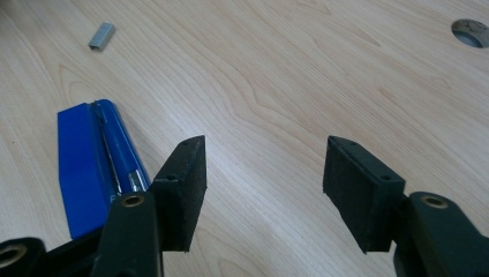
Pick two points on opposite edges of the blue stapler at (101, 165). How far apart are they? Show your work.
Real size ≈ 5.6 cm
Opposite edges: (59, 175), (138, 157)
Size in the image = √((138 - 59)² + (175 - 157)²) = 81 px
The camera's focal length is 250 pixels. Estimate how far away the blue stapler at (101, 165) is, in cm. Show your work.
Distance = focal length × real size / size in the image = 250 × 5.6 / 81 = 17.3 cm
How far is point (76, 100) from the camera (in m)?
0.243
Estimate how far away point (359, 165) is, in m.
0.077
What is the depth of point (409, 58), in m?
0.277
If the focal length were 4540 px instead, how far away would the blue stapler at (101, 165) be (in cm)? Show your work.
Distance = focal length × real size / size in the image = 4540 × 5.6 / 81 = 313.9 cm
